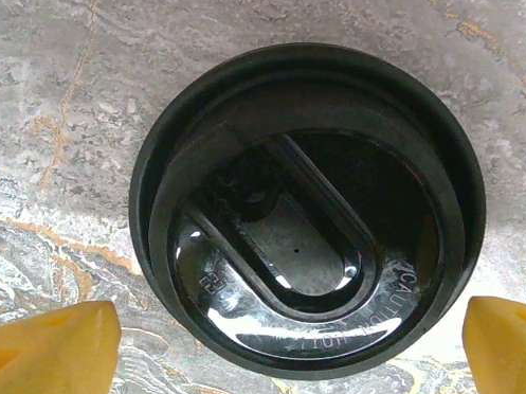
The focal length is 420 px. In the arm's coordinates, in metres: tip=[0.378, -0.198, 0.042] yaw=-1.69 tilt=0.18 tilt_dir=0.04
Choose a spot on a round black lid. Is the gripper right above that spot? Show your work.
Round black lid: pixel (309, 209)
Where the gripper would land: (289, 298)
Offset right in the picture ≈ 0.004 m
Offset up in the picture ≈ 0.025 m
Picture right, in the arm's axes = (cos(yaw), sin(yaw)) = (cos(-1.69), sin(-1.69)) = (-0.119, -0.993)
Picture up, in the arm's axes = (-sin(yaw), cos(yaw)) = (0.993, -0.119)
Move = offset right × picture right + offset up × picture up = 0.004 × (-0.119, -0.993) + 0.025 × (0.993, -0.119) = (0.024, -0.007) m
Goal = tip + move = (0.378, -0.198) + (0.024, -0.007) = (0.402, -0.205) m
Distance to move = √(0.024² + (-0.007)²) = 0.025 m
Lined up (within 0.02 m)? 0.025 ≥ 0.02, so no
